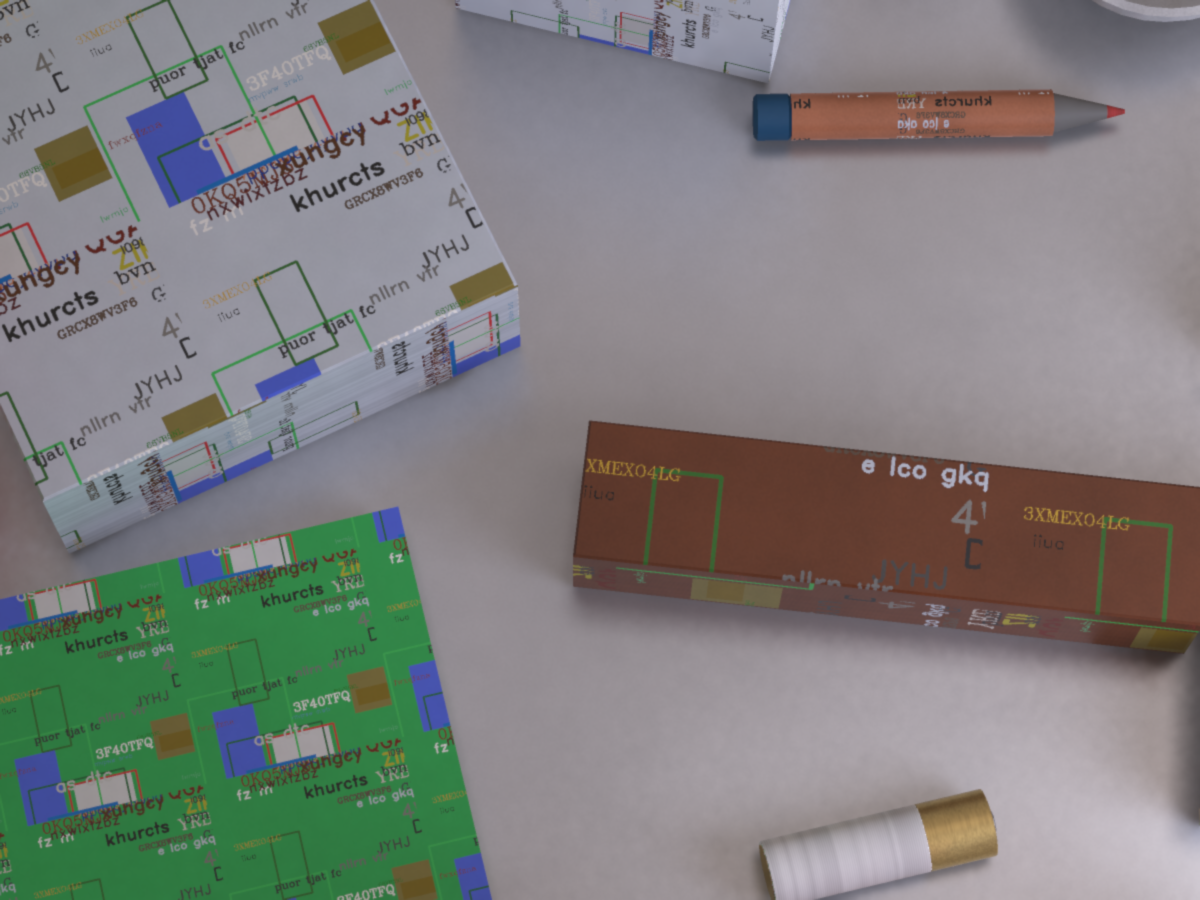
please estimate depth for the battery at 879,847
(in meters) Just the number. Answer: 1.143
How far is the marker at 921,114 from me, looking through this camera? (in meters) Just the number. Answer: 1.217
Give me the range from the camera to point 64,14. (in meters) Just the number. Answer: 1.174
Estimate the distance between the camera and the box at 889,537. (in meters) Just the number. Answer: 1.153
Say the depth of point 507,344. (in meters) Just the number. Answer: 1.200
How far into the scene is point 3,642, counting from the camera? (in meters) Just the number. Answer: 1.163
